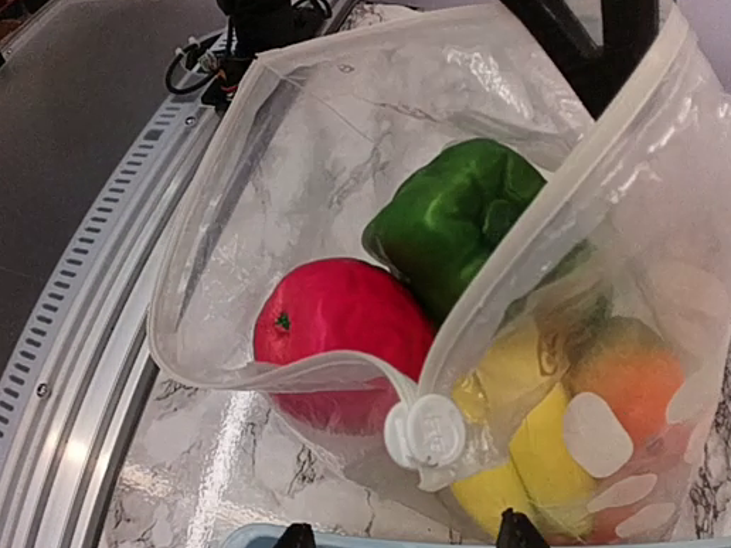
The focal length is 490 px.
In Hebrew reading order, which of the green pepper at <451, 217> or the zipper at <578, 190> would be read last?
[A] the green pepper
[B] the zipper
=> A
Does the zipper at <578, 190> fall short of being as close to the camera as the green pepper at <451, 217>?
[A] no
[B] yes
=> A
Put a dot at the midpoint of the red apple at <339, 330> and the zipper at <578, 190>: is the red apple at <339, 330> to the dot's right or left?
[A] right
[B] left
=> B
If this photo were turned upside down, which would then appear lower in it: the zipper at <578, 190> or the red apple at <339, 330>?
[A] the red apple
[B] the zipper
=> B
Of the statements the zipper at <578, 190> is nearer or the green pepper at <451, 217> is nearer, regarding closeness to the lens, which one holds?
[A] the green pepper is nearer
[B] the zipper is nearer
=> B
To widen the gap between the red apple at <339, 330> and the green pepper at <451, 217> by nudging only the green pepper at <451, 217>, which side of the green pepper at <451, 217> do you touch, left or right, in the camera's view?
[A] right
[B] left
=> B
